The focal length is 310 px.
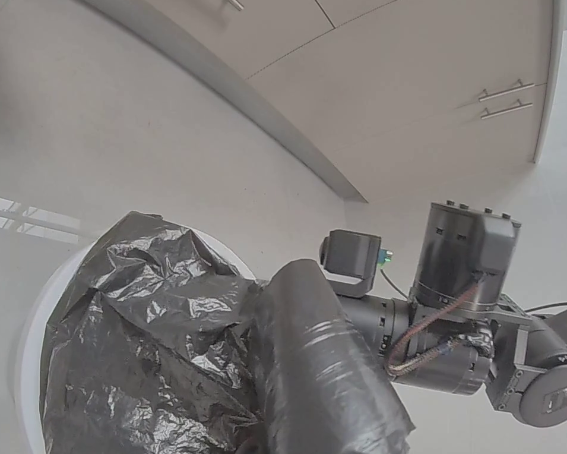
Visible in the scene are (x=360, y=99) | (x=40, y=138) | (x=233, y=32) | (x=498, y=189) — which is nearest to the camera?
(x=40, y=138)

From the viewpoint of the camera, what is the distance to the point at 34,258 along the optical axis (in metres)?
0.32

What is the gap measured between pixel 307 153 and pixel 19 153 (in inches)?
34.73

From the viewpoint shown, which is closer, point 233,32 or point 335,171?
point 233,32

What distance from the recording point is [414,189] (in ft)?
3.82

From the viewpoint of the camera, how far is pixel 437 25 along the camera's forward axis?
1.780 feet

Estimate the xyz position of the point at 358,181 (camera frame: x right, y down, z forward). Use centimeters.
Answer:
(28.2, -17.4, 115.6)

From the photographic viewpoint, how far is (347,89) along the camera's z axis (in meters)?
0.73

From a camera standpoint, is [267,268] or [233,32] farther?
[267,268]

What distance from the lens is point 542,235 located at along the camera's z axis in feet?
2.79

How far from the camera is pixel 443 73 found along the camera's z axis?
65.8 centimetres

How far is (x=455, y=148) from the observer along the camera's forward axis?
0.92 metres

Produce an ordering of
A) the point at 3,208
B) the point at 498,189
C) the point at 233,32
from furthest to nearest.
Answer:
the point at 498,189 > the point at 233,32 > the point at 3,208

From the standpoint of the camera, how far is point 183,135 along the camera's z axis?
638mm

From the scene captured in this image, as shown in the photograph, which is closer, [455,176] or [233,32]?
[233,32]

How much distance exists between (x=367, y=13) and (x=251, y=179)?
471 millimetres

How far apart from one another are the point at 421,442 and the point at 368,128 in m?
0.97

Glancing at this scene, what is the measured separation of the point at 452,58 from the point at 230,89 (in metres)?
0.53

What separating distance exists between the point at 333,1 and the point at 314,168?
0.69 meters

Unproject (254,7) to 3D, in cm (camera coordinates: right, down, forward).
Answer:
(-4.9, -41.4, 52.6)

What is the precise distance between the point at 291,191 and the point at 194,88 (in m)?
0.44

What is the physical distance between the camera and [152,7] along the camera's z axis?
523 mm

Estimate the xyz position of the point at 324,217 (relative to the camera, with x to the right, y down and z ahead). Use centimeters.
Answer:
(15.6, -3.9, 118.0)
